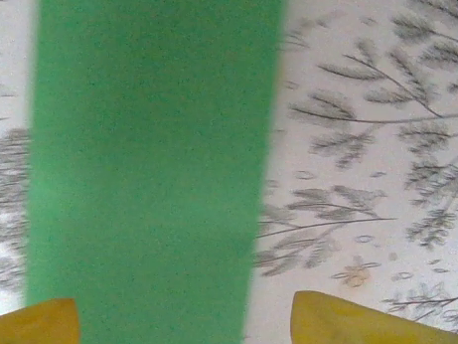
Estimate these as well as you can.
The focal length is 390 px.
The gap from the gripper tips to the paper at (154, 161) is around 8.1 cm.
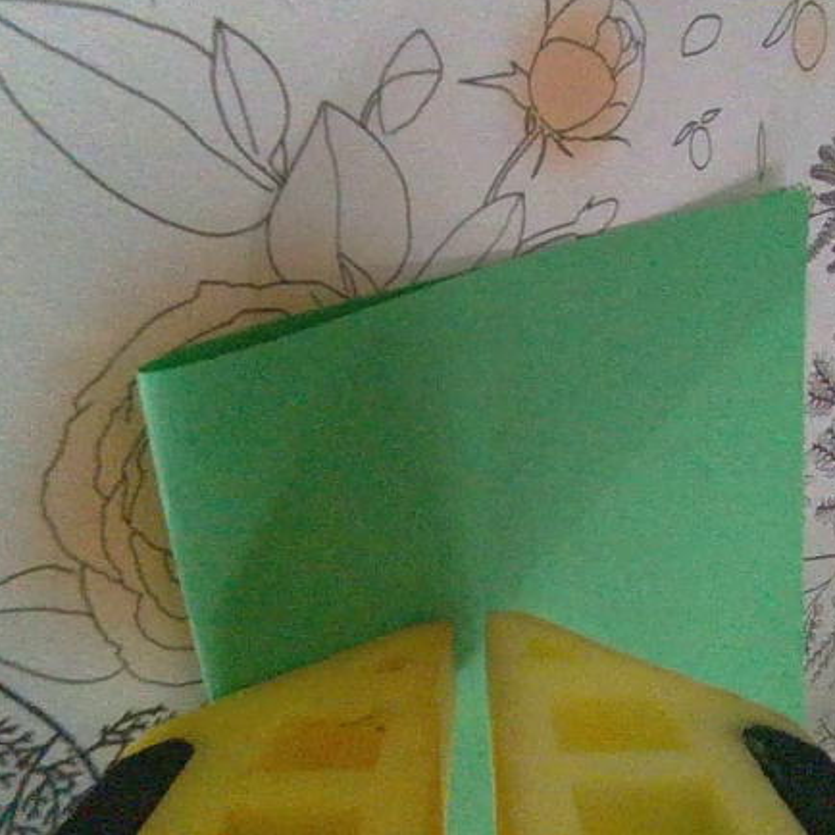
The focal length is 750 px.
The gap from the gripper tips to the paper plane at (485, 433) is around 2.9 cm.
